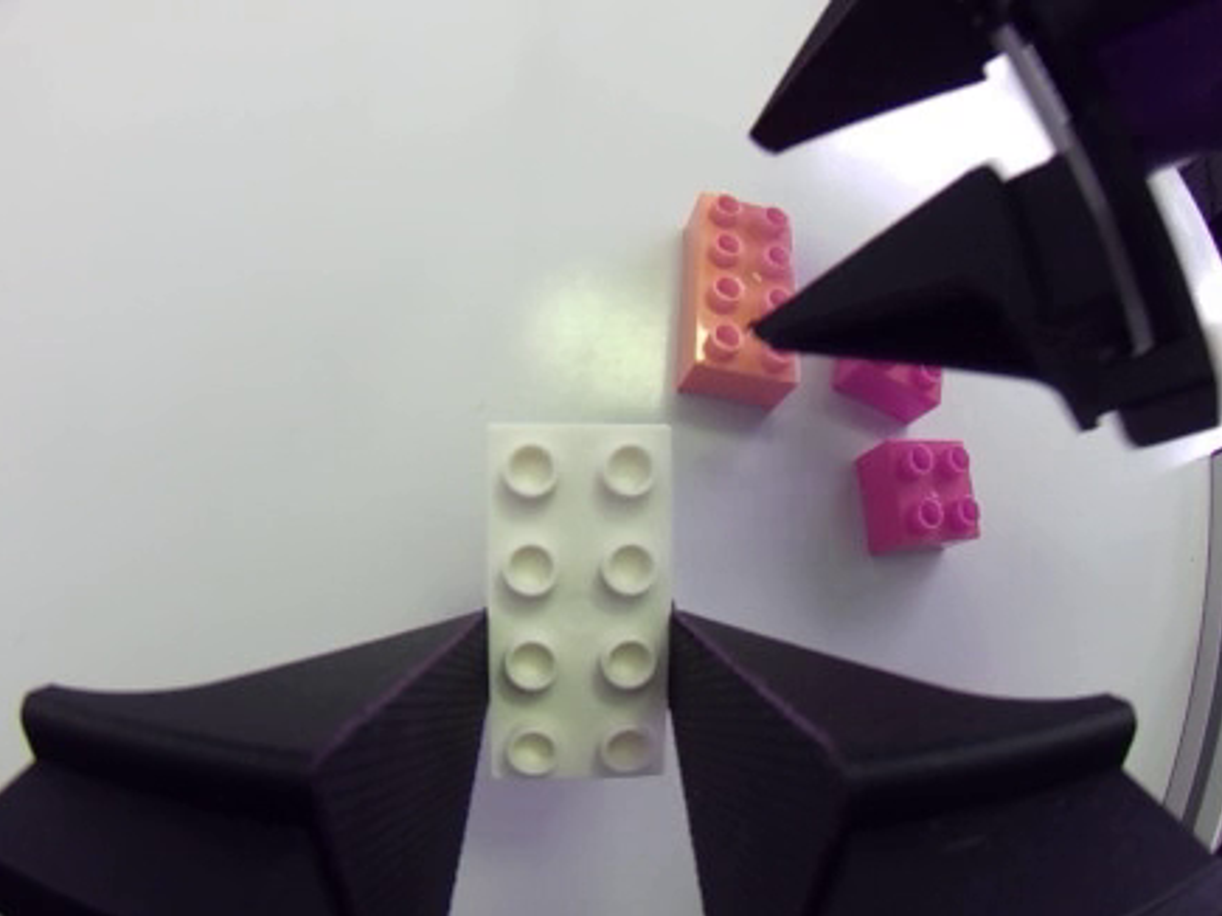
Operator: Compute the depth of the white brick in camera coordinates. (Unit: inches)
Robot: roughly 4.3 inches
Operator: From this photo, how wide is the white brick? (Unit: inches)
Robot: roughly 1.3 inches
